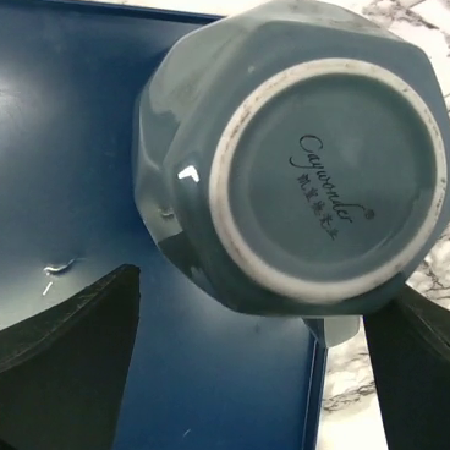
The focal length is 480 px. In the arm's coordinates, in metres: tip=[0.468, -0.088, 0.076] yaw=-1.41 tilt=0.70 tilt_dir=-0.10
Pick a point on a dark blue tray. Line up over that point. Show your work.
Dark blue tray: pixel (5, 92)
Where the gripper would land: (225, 231)
Error right in the picture ≈ -0.080 m
Error up in the picture ≈ 0.059 m
Picture right, in the arm's axes = (cos(yaw), sin(yaw)) = (cos(-1.41), sin(-1.41)) = (0.160, -0.987)
Picture up, in the arm's axes = (-sin(yaw), cos(yaw)) = (0.987, 0.160)
Move = error right × picture right + error up × picture up = -0.080 × (0.160, -0.987) + 0.059 × (0.987, 0.160) = (0.045, 0.088) m
Goal = tip + move = (0.468, -0.088) + (0.045, 0.088) = (0.513, 0.000) m
Length of the move = √(0.045² + 0.088²) = 0.099 m
Lined up to begin with (within 0.02 m)? 0.099 ≥ 0.02, so no
